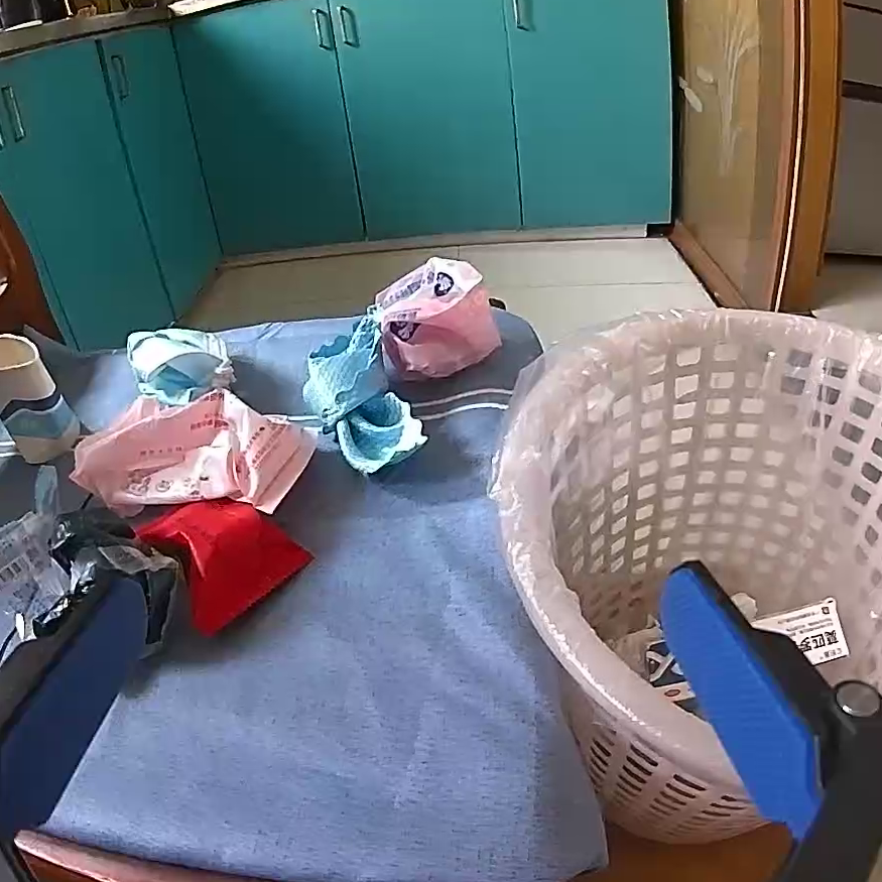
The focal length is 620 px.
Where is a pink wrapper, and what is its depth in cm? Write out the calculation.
Location: (436, 317)
Endpoints: (382, 335), (488, 301)
Size in pixels = sqrt((488 - 382)^2 + (335 - 301)^2) = 111 px
Real size ≈ 6.7 cm
Distance from the camera = focal length * real size / size in pixels = 620 * 6.7 / 111 = 37.4 cm
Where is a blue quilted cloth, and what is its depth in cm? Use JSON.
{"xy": [375, 730], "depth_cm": 21.5}
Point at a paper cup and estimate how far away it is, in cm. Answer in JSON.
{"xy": [11, 371], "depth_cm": 35.3}
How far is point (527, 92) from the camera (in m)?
1.436
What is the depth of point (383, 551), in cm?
29.2
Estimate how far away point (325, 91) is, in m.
1.468
